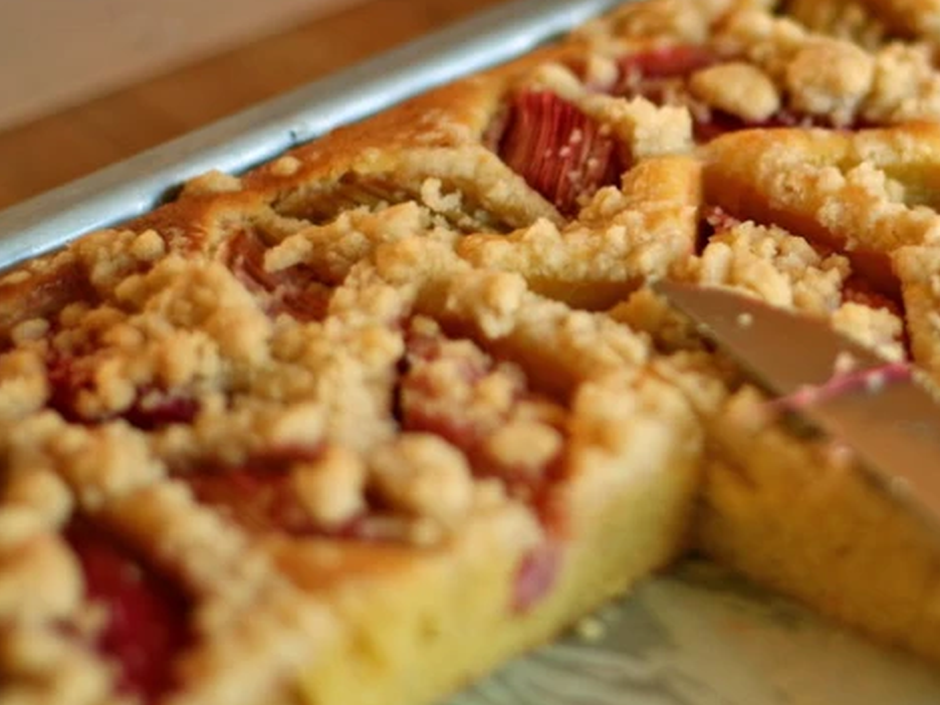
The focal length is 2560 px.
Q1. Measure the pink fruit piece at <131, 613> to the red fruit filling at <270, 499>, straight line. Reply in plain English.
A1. 2.8 centimeters

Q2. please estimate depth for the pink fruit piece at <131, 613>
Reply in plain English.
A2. 36.3 centimeters or so.

